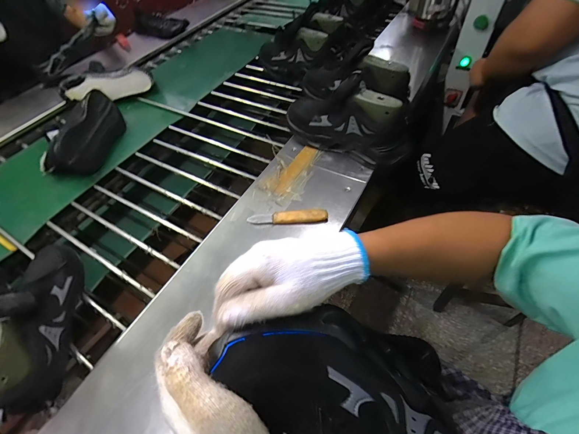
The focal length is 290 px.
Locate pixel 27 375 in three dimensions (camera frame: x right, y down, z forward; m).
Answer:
(-0.382, 0.232, 0.419)

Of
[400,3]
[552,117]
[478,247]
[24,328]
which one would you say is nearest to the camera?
[478,247]

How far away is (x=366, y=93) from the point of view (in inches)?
23.80

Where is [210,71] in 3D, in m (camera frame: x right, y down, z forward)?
(-0.306, -0.563, 1.113)

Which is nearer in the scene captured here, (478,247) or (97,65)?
(478,247)

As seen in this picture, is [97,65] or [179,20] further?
[179,20]

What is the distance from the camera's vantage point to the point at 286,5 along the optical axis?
54.73 inches

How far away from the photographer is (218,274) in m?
0.545

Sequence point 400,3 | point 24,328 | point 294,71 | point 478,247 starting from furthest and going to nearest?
point 400,3
point 294,71
point 24,328
point 478,247

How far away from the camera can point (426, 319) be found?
113.8 centimetres

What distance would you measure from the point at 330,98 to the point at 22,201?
0.825 meters

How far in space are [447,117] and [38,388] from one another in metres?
1.473

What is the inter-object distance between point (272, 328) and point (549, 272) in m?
0.267

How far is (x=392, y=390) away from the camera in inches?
11.55

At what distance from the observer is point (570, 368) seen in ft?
0.825

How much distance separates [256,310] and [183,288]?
1.023ft

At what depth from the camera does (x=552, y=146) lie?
0.562m

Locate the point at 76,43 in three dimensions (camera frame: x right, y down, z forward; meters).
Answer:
(-0.777, -0.631, 1.049)

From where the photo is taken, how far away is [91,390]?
0.451m

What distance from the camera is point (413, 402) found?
302 mm

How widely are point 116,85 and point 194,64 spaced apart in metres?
0.319

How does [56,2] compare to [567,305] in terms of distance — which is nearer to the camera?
[567,305]

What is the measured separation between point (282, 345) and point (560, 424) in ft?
0.744
